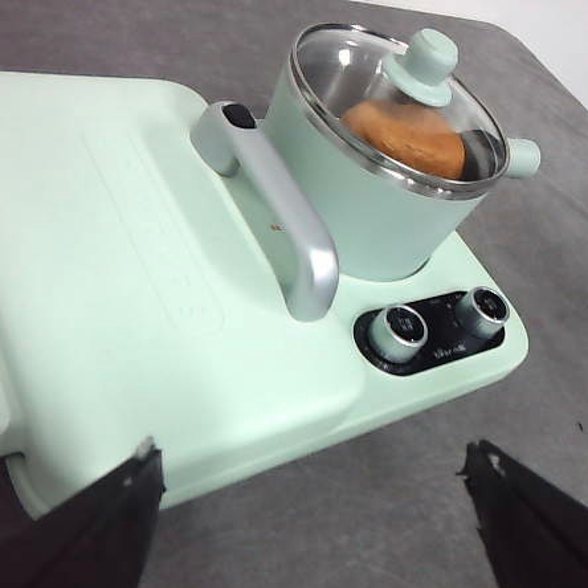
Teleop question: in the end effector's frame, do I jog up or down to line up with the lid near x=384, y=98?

Up

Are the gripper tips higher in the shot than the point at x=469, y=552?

Yes

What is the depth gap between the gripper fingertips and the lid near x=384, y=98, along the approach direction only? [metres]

0.317 m

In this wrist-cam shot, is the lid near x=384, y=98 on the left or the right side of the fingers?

Right

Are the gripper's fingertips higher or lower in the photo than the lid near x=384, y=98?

Lower

